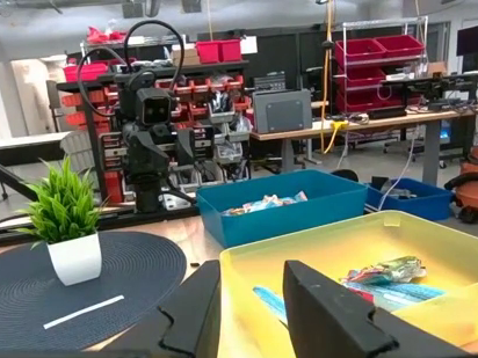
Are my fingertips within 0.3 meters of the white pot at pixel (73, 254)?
no
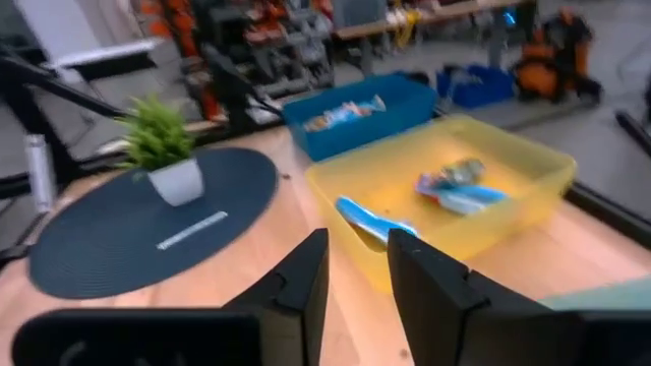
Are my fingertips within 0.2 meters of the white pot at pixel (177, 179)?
no
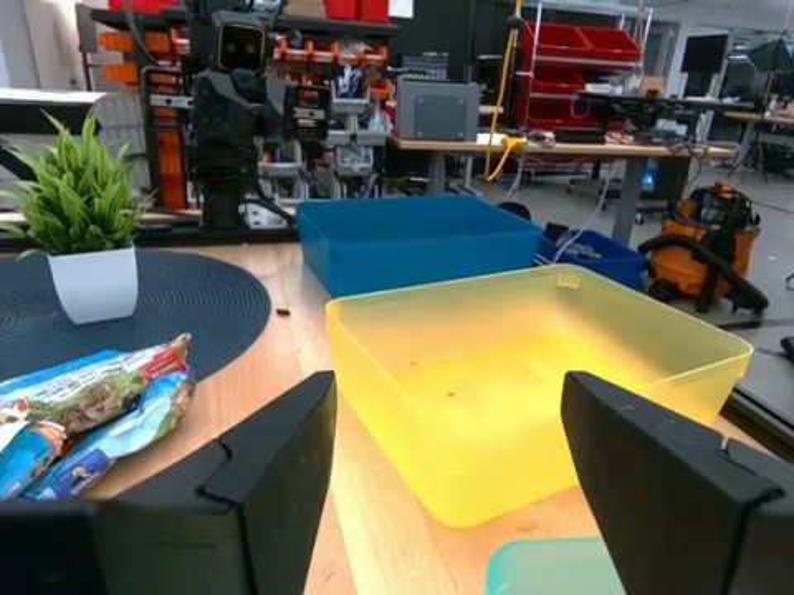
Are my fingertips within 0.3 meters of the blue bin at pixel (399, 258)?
no
